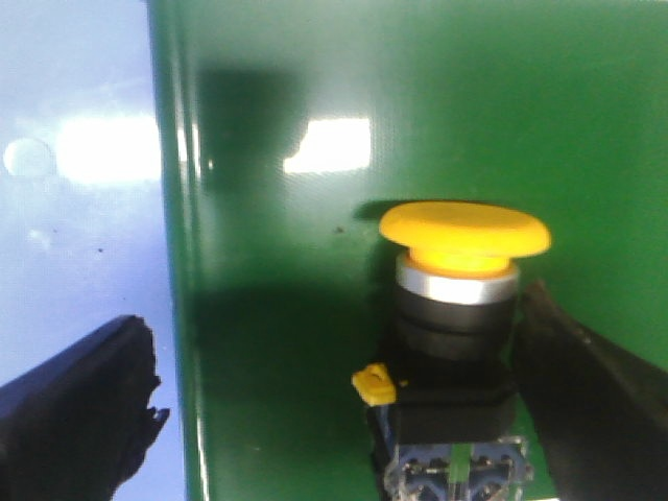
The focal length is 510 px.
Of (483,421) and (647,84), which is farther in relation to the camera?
(647,84)

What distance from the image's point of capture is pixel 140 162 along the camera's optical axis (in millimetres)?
193

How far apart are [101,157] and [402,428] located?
0.475 feet

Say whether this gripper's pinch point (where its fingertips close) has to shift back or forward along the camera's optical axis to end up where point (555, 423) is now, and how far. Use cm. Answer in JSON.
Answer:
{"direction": "back", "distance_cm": 2.1}

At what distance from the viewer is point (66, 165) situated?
0.19 metres

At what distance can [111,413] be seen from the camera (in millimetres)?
91

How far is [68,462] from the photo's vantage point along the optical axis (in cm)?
7.6

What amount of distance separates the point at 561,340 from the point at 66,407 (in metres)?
0.09

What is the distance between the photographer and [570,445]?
91mm

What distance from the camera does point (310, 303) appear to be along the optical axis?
0.465 feet

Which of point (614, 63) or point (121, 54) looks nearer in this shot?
point (614, 63)

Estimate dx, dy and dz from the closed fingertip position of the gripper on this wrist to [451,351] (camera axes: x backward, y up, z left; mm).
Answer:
(-4, 5, -28)

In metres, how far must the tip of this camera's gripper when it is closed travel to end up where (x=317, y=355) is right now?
0.03

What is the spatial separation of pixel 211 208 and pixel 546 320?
0.09 meters

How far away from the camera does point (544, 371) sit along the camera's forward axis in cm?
10.0

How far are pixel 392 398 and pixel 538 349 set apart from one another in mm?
33

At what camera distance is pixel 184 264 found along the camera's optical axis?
13.7 cm

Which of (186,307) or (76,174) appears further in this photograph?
(76,174)

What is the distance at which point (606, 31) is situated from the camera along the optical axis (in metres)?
0.14

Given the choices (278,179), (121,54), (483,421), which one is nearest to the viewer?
(483,421)

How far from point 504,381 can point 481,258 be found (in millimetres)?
28

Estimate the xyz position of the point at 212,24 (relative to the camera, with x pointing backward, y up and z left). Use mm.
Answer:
(-131, 52, 31)

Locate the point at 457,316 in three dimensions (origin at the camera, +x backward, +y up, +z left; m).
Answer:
(-0.119, -0.020, -0.028)

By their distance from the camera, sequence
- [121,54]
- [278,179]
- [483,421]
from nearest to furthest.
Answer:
1. [483,421]
2. [278,179]
3. [121,54]

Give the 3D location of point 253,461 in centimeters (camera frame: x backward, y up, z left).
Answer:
(-14.8, -6.6, 2.3)

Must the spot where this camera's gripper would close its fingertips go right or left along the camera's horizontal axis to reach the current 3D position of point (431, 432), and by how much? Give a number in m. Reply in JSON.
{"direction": "right", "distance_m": 0.022}

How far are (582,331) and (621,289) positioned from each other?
6.1 cm
